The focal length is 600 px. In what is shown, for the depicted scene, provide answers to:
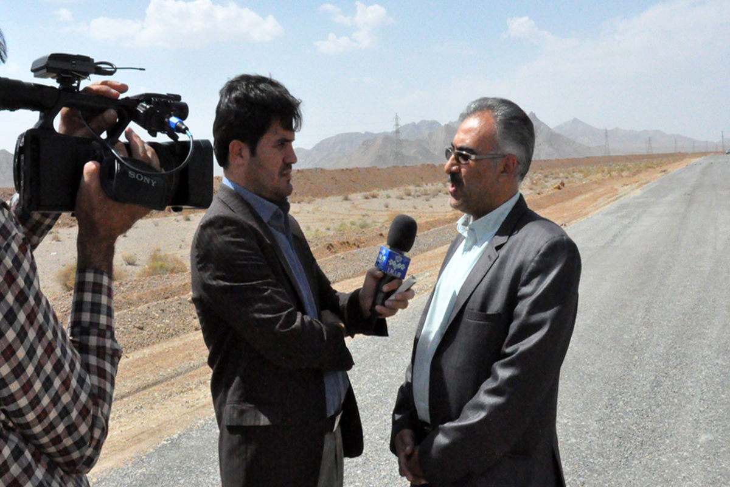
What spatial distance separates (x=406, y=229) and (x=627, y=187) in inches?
1203

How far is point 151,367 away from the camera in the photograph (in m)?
6.79

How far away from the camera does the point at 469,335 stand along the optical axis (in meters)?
2.17

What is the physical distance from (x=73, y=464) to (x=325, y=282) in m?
1.50

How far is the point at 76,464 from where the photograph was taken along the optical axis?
1.33 metres

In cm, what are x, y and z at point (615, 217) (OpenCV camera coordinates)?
(733, -77, 1744)

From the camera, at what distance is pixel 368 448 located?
4441 mm

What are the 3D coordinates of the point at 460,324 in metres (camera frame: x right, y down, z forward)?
(0.35, 0.30, 2.22)

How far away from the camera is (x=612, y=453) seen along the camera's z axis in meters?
4.28

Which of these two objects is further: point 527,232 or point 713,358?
point 713,358

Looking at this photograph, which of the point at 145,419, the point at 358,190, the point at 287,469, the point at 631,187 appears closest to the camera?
the point at 287,469

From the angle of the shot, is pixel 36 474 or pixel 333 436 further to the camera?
pixel 333 436

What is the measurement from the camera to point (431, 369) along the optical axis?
2.32 meters

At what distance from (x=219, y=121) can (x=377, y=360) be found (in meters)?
4.42

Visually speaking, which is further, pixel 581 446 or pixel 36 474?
pixel 581 446

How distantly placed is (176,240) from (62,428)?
24.2m

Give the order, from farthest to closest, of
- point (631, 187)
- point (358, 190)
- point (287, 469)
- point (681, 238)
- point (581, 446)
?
1. point (358, 190)
2. point (631, 187)
3. point (681, 238)
4. point (581, 446)
5. point (287, 469)

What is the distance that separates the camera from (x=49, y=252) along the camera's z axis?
70.8 ft

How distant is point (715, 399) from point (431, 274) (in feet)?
20.0

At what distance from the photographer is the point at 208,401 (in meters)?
5.48

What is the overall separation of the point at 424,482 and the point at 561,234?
1069mm

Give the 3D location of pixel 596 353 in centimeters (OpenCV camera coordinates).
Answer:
(243, 116, 628)

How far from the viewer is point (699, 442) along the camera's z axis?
4391 mm
